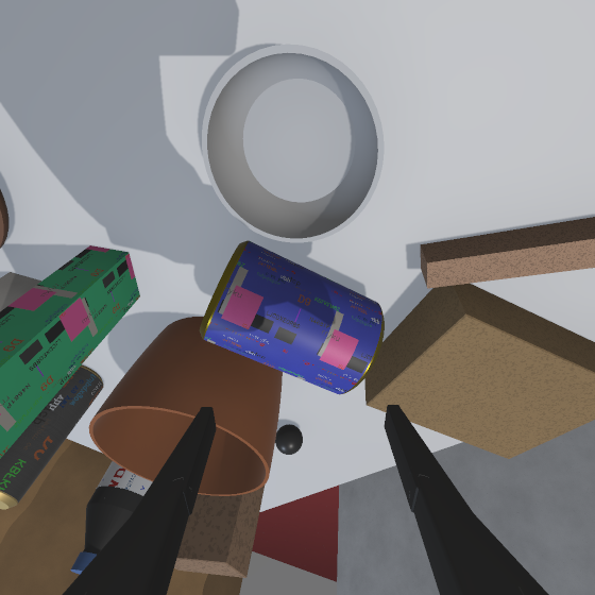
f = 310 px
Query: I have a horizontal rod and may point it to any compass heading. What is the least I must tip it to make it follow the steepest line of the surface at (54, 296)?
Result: about 90°
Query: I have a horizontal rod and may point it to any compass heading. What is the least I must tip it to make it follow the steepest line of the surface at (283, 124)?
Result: about 0°
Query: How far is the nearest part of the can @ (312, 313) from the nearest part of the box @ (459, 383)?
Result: about 3 cm
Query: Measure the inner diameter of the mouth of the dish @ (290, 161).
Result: about 9 cm
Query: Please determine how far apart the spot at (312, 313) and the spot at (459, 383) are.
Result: about 13 cm
